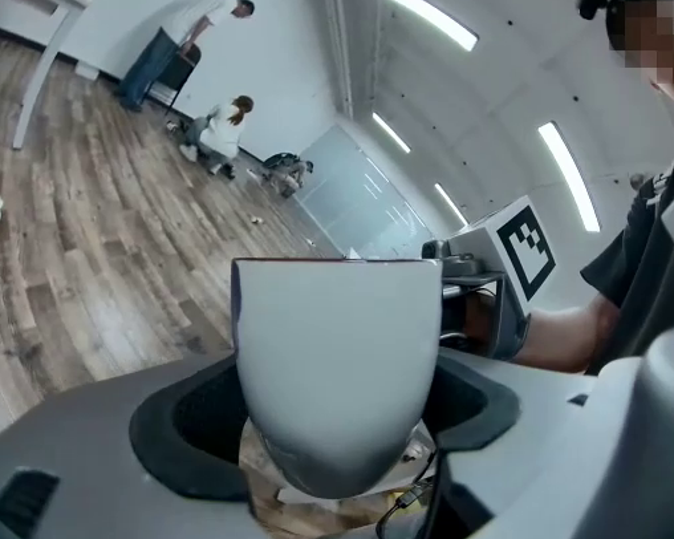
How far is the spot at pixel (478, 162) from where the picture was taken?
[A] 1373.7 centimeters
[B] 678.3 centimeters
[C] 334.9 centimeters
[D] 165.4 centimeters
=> [C]
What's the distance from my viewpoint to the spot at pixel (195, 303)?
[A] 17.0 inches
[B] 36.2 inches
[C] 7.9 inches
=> [B]
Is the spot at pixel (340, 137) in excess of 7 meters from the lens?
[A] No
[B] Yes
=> [A]
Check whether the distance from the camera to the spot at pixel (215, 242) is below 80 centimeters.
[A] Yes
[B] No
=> [B]
